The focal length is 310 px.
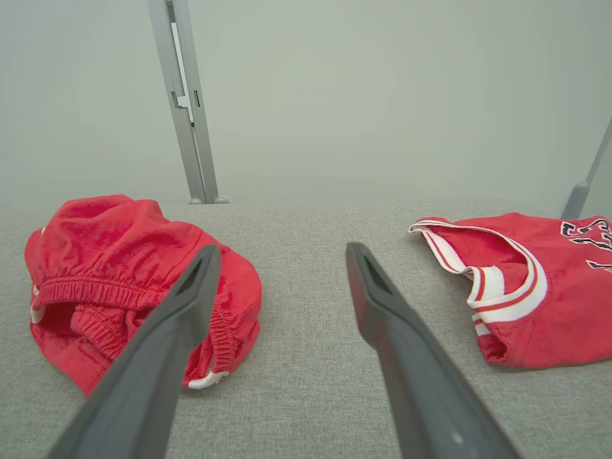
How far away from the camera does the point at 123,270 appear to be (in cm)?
22.2

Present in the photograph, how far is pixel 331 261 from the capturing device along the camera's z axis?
32.9 centimetres

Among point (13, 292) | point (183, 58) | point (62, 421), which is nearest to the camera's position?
point (62, 421)

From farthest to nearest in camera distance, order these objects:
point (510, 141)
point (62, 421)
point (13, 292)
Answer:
point (510, 141)
point (13, 292)
point (62, 421)

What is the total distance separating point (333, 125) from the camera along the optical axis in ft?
2.429

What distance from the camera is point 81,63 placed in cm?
63.2

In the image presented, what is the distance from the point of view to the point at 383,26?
0.649 m

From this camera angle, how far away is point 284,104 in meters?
0.708

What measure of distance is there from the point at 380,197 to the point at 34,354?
76.4 centimetres

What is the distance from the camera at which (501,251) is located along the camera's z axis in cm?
30.4

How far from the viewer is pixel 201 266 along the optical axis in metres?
0.095

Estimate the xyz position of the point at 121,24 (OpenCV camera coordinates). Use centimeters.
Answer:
(-38.3, -42.9, 60.5)

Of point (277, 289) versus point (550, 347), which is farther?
point (277, 289)

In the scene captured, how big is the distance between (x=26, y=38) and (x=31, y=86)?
0.101 m

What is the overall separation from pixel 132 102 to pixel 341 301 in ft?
2.253

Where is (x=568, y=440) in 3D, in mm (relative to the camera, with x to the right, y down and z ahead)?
(153, 123, 191)

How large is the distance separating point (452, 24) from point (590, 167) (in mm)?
523

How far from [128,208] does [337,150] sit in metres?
0.581

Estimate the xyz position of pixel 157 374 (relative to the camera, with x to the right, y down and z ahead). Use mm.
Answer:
(-31, 30, 63)

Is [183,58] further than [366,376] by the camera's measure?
Yes

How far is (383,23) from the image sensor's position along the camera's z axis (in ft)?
2.122

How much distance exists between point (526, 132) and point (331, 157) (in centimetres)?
46.0

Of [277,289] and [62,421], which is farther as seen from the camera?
[277,289]
